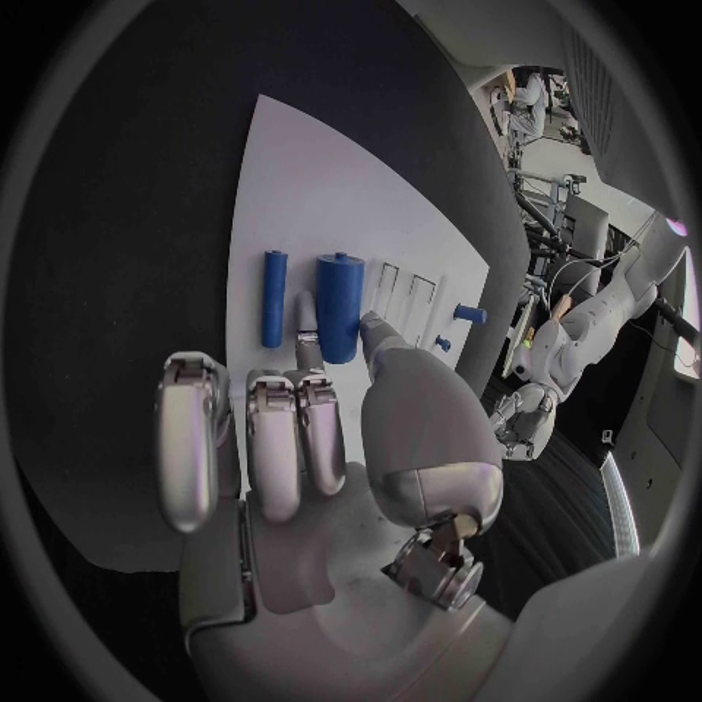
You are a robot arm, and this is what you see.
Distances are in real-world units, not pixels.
Query: Between pixel (x=490, y=281) and pixel (x=329, y=369), how far is it? No need to be exact.
Result: 0.36 m
Query: Of pixel (x=329, y=369) and pixel (x=370, y=193), which sits deeper in the scene?
Result: pixel (x=329, y=369)
Query: Work out whether pixel (x=373, y=171) or pixel (x=490, y=281) is the more distant one.
Result: pixel (x=490, y=281)
Query: At what distance from the camera does pixel (x=189, y=323) appear? No need to be exact.
Result: 0.10 m
